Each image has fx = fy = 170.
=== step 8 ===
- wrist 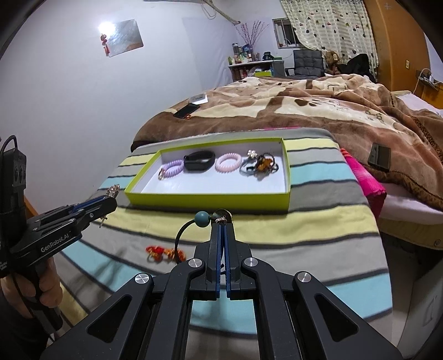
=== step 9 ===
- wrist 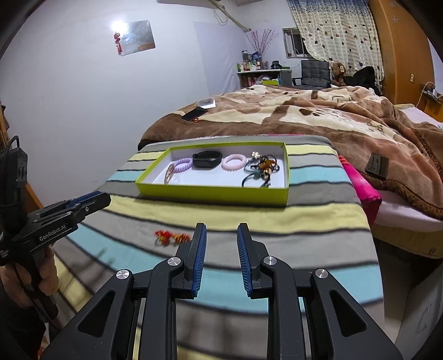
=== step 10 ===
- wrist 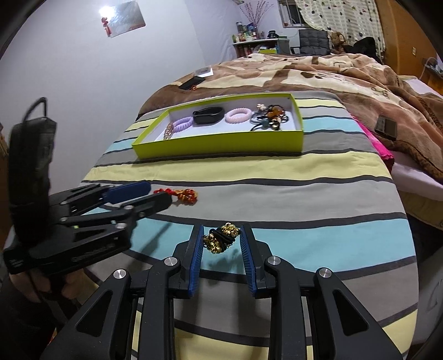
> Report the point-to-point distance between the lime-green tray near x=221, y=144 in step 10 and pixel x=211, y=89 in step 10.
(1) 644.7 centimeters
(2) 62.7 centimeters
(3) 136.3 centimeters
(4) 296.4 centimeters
2
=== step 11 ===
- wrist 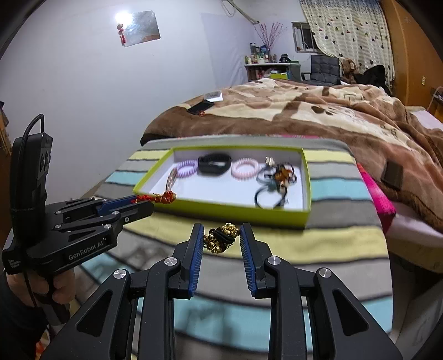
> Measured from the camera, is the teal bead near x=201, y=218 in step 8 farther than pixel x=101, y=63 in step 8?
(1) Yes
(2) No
2
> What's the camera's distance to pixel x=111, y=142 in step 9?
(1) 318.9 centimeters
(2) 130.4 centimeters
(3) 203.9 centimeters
2
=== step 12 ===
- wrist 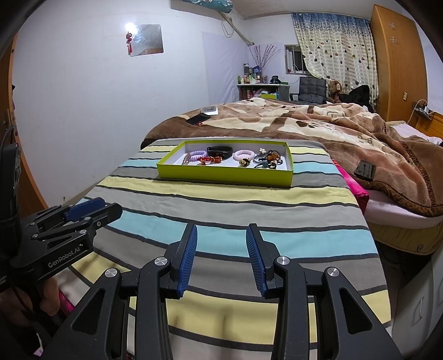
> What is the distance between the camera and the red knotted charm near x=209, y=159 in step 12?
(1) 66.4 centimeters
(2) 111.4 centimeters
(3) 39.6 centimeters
3
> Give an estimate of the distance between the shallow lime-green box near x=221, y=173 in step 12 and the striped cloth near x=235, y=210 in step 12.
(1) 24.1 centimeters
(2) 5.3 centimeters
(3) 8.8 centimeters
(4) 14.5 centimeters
3
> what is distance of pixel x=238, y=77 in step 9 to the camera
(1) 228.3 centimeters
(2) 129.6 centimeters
1
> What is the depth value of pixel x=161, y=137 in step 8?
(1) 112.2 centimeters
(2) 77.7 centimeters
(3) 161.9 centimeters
2
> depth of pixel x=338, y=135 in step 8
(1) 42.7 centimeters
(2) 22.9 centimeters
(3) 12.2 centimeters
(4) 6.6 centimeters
1
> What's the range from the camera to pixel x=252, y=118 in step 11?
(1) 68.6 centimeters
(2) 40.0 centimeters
1
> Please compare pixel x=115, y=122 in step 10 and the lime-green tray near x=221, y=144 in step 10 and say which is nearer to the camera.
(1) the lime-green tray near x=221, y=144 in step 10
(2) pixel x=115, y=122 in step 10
1
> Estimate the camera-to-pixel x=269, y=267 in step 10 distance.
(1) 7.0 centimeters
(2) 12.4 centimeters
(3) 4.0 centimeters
1
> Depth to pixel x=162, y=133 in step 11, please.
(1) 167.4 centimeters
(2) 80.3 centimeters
2
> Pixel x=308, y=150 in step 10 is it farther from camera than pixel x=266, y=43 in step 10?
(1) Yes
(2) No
2
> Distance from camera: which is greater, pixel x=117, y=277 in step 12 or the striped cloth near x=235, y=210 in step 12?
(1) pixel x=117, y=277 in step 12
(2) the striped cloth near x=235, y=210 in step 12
2
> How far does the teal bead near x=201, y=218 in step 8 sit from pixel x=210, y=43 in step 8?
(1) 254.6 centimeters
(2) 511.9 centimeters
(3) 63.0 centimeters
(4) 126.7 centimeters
1
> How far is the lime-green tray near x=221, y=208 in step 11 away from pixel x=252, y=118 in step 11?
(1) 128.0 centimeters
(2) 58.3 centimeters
2
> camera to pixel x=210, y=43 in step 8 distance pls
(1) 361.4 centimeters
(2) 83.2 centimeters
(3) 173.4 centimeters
3
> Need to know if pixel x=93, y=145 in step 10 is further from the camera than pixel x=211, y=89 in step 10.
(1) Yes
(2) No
1
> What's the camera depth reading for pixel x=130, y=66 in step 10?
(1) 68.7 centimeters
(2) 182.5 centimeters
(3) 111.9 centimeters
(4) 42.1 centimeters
3
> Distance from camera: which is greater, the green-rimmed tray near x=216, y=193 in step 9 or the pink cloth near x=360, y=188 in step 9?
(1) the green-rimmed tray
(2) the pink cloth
2
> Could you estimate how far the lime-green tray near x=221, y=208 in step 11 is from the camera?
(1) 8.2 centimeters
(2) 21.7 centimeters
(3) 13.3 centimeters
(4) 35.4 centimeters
2
